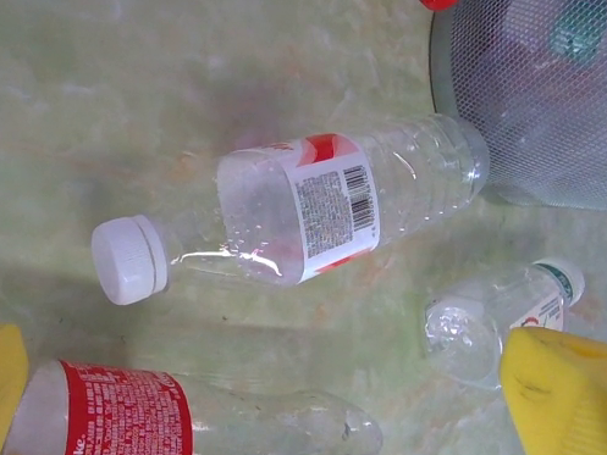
Q: Relative to where the hand is now, is the white-capped bottle at (305, 214) left or right?
A: right
Q: remaining end effector advance to the white-capped bottle at (305, 214), in centimeters? A rough figure will do. Digits only.
A: 10
